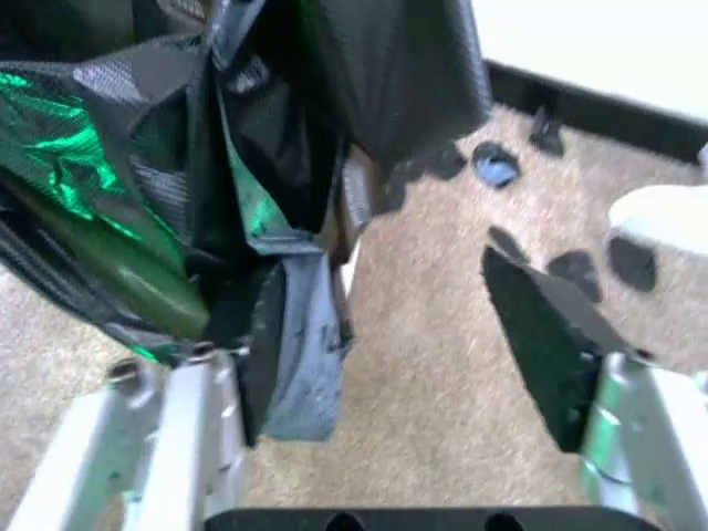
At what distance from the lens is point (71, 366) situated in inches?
13.33

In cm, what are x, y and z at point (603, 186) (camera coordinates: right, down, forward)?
(34.9, -8.4, 49.1)

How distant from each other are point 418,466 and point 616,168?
437 millimetres

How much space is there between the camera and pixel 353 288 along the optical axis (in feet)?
1.31

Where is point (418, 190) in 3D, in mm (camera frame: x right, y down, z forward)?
(87, -74, 460)

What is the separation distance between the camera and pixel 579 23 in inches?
17.76

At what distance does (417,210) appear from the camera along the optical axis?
448 mm

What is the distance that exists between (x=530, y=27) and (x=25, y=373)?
636mm

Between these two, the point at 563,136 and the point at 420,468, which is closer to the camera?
the point at 420,468

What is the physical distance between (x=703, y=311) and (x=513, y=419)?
0.912 ft

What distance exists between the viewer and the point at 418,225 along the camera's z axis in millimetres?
439

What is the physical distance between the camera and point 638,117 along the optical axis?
1.657 ft

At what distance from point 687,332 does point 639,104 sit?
9.48 inches

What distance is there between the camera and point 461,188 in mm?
467

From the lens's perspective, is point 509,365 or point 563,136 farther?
point 563,136

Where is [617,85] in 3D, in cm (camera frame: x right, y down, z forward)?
(36.6, -18.7, 48.6)

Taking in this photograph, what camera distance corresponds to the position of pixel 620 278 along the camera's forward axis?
0.43m

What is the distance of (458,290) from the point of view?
40.9 cm

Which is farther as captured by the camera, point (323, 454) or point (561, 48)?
point (561, 48)

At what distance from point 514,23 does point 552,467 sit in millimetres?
406

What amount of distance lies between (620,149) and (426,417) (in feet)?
1.44
